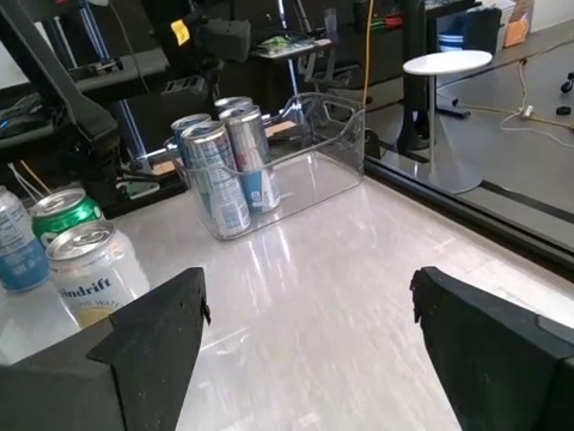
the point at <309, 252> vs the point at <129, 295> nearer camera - the point at <129, 295>
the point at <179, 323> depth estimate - 8 centimeters
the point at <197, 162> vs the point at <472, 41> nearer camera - the point at <197, 162>
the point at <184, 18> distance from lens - 45 centimeters
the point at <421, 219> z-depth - 46 centimeters
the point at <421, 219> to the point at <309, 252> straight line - 14 centimeters
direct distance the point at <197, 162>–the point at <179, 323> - 38 centimeters
